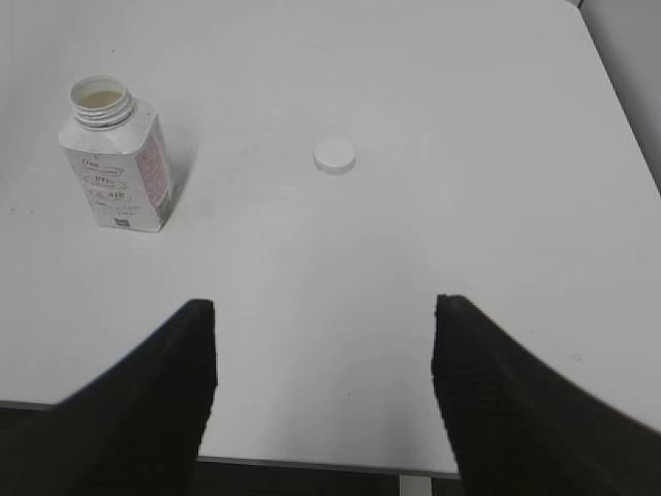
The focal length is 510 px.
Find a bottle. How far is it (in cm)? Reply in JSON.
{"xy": [111, 136], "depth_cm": 34.0}
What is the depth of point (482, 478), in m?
0.093
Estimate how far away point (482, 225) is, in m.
0.434
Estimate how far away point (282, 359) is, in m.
0.355
